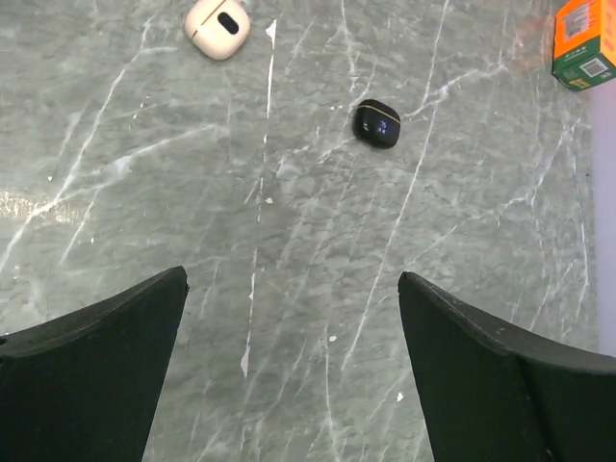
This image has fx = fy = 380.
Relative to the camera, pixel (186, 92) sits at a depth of 30.9 centimetres.
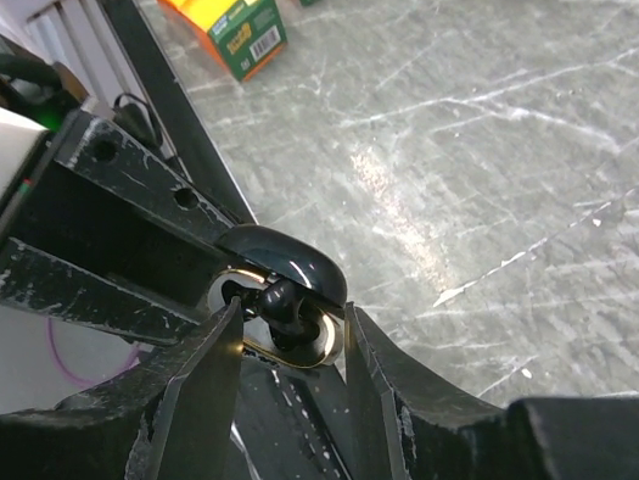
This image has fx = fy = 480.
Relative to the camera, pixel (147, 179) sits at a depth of 17.4 centimetres.
